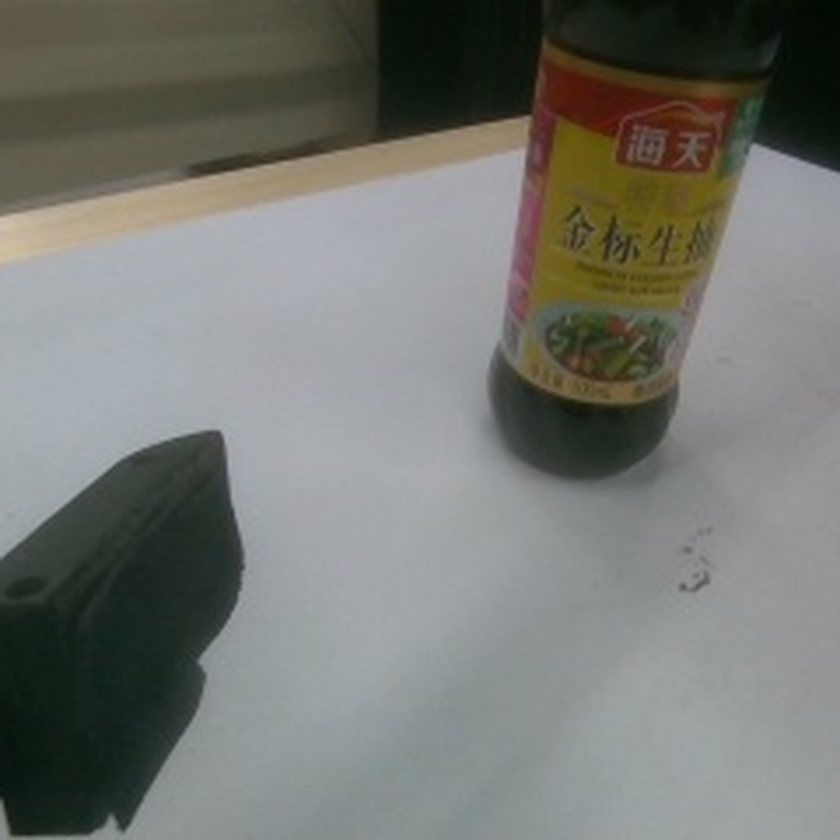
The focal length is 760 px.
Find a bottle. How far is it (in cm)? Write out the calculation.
Location: (617, 246)
Opposite edges: (520, 216), (717, 245)
Apparent span = √((717 - 520)² + (245 - 216)²) = 199 px
Actual span ≈ 5.6 cm
Distance from the camera = focal length · actual span / apparent span = 760 · 5.6 / 199 = 21.4 cm
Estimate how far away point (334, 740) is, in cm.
17.9
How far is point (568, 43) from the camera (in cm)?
18.5
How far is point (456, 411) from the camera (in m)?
0.28
